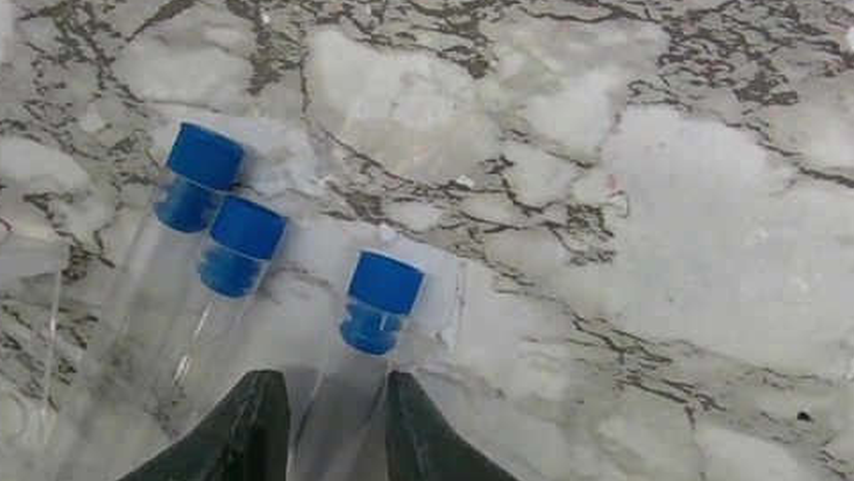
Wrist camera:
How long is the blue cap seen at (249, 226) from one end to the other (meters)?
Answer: Probably 0.019 metres.
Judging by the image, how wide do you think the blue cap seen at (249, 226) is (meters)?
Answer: Probably around 0.011 metres.
